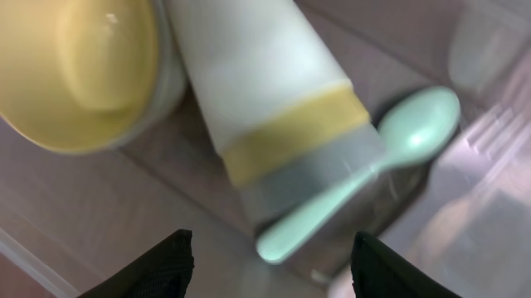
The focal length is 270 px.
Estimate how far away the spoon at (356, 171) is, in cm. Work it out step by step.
Real size ≈ 15.6 cm
Edges: (257, 242), (458, 100)
Size in the image = √((458 - 257)² + (242 - 100)²) = 246 px
Distance = focal length · real size / size in the image = 270 · 15.6 / 246 = 17.1 cm
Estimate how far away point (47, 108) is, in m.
0.161
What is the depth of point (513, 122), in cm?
14.9
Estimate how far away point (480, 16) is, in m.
0.144
